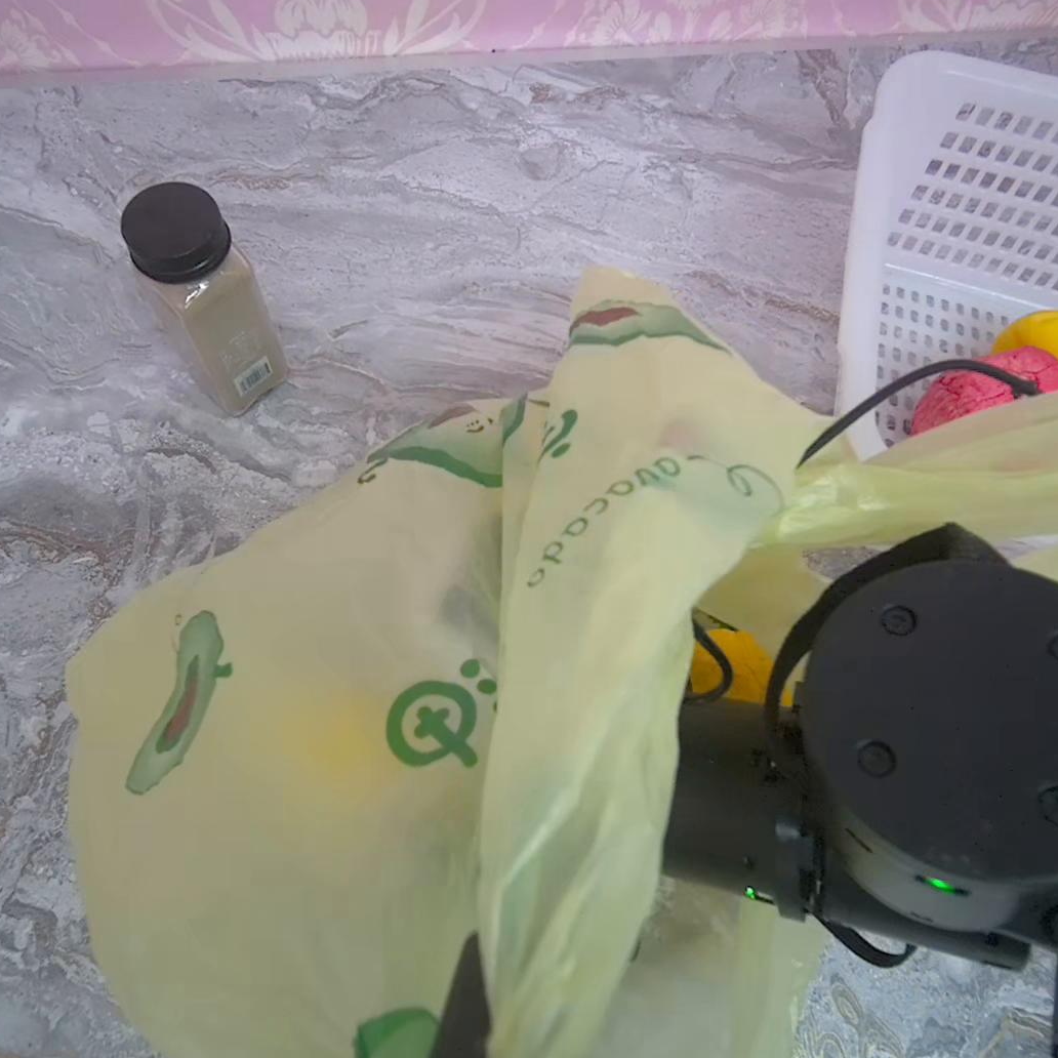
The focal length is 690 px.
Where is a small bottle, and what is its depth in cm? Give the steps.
Pixel: (188, 259)
Endpoints: (161, 315), (252, 271)
Span in pixels = √((252 - 161)² + (315 - 271)²) = 101 px
True span ≈ 4.5 cm
Depth = focal length × true span / span in pixels = 690 × 4.5 / 101 = 30.7 cm
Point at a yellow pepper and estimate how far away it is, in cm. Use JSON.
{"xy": [1056, 332], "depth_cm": 37.9}
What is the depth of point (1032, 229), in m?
0.412
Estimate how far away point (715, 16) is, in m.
0.530
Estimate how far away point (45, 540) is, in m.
0.358
